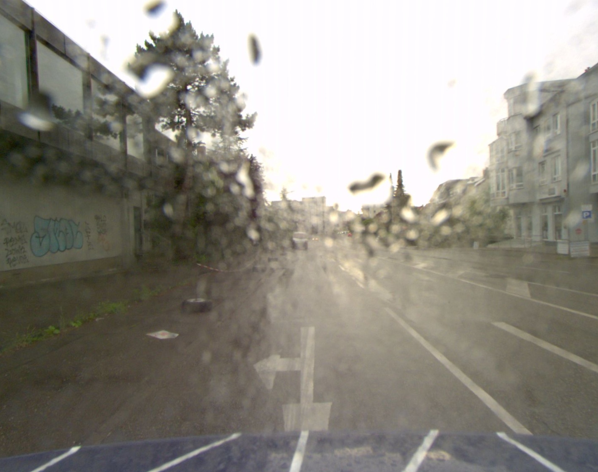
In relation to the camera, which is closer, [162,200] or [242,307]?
[242,307]

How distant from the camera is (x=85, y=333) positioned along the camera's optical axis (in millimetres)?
6810

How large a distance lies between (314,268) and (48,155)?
12.1 metres

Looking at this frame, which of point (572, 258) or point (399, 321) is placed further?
point (572, 258)

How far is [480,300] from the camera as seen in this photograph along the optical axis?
9.03 m

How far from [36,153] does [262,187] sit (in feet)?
68.0

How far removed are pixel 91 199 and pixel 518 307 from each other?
14.7 meters

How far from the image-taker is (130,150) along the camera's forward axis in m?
17.7

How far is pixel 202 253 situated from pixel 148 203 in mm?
4921

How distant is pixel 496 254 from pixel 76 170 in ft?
77.3

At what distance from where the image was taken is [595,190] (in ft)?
71.9

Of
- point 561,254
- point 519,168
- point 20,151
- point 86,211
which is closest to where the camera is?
point 20,151

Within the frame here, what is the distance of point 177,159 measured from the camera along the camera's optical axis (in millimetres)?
23843

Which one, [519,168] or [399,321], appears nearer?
[399,321]

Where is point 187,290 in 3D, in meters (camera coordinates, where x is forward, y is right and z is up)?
(12.15, -3.49, -1.72)

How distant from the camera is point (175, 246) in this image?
19.3 meters

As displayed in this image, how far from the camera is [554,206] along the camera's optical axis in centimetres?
2573

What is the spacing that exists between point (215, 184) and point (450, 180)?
63.6 meters

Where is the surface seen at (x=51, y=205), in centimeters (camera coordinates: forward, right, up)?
(1265, -802, 99)

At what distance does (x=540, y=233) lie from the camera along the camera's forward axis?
28062mm

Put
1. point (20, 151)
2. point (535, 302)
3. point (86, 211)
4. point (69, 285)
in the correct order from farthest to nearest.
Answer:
point (86, 211) → point (69, 285) → point (20, 151) → point (535, 302)

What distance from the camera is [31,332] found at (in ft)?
21.3

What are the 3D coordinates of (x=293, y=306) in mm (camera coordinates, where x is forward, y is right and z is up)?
(9088, -102, -1675)
